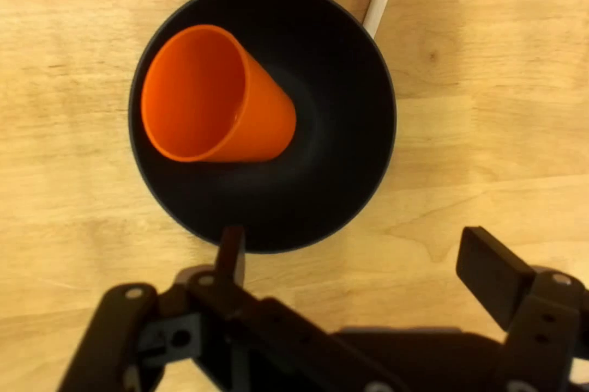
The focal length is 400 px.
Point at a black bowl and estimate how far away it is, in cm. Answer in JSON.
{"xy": [293, 196], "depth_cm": 32.5}
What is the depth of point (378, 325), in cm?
37.4
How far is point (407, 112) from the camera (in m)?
0.33
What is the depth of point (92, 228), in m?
0.32
